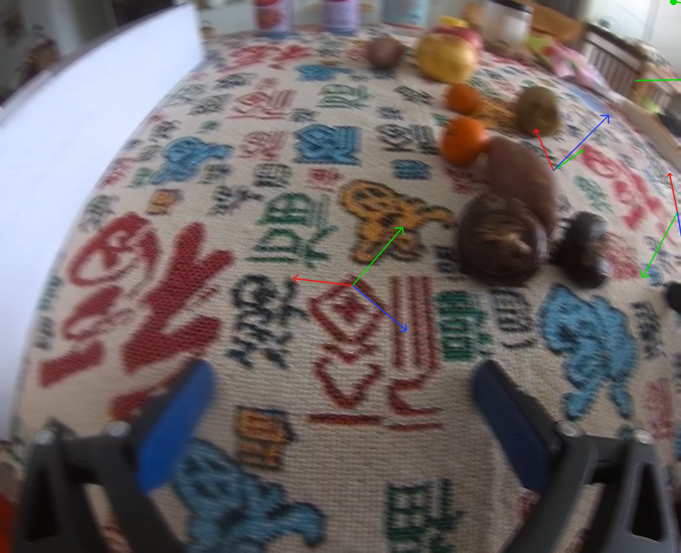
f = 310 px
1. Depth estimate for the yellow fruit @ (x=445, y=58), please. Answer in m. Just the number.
0.232
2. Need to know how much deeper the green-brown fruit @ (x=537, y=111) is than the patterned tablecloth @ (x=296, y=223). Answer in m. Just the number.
0.035
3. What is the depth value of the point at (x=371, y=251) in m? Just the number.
0.142
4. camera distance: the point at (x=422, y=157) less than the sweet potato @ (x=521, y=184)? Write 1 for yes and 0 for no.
0
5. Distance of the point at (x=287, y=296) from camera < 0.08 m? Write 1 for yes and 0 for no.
0
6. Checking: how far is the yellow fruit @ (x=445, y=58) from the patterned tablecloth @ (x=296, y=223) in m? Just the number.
0.236
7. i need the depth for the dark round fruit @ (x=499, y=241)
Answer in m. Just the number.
0.113
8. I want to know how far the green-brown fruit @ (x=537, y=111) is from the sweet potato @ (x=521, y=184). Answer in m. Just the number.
0.130
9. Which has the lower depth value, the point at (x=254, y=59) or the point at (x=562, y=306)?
point at (x=562, y=306)
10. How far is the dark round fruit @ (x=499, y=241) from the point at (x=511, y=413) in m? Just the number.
0.069
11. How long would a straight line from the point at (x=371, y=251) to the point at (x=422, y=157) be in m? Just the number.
0.085
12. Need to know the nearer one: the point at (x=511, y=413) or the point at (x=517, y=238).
point at (x=511, y=413)
